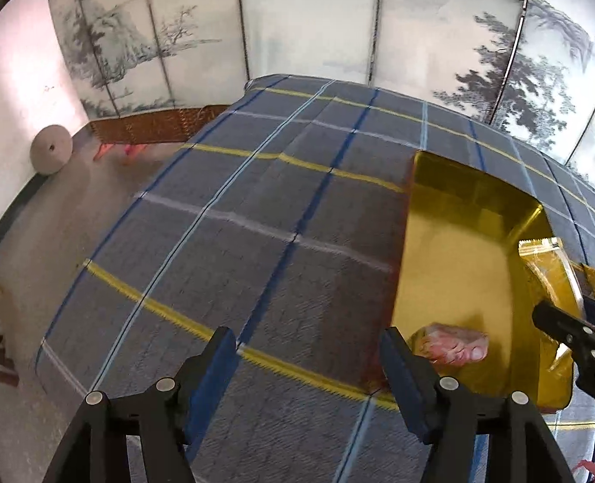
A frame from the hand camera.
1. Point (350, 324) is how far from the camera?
0.190 m
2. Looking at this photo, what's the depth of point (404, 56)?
0.727 m
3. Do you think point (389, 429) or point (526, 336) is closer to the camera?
Point (389, 429)
